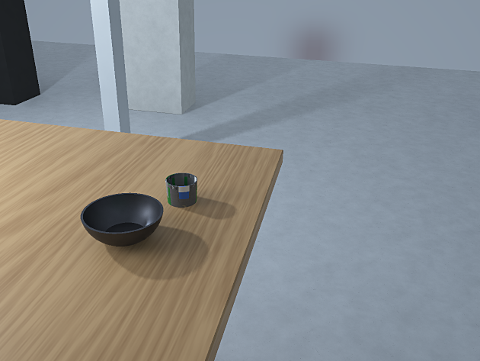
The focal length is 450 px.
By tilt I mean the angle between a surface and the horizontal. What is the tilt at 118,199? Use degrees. 73°
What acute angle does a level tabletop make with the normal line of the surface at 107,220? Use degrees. 47°
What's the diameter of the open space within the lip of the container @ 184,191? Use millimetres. 46 mm
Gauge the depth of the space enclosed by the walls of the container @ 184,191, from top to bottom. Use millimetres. 34 mm
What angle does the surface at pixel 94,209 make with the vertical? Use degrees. 19°
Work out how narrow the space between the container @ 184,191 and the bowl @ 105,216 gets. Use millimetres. 46 mm
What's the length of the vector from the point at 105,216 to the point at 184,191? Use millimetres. 119 mm
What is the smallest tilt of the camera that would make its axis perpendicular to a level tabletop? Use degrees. 64°
